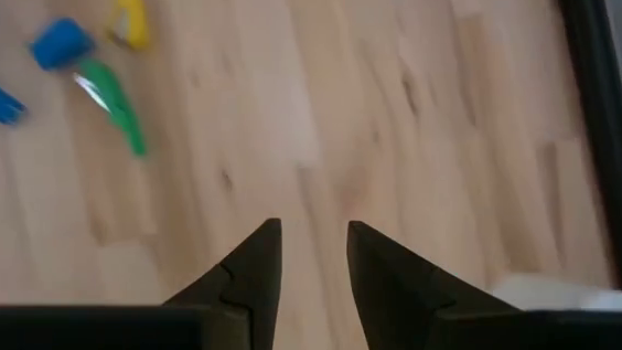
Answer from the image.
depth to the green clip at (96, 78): 247 mm
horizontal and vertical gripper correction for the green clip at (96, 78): 139 mm to the left, 29 mm up
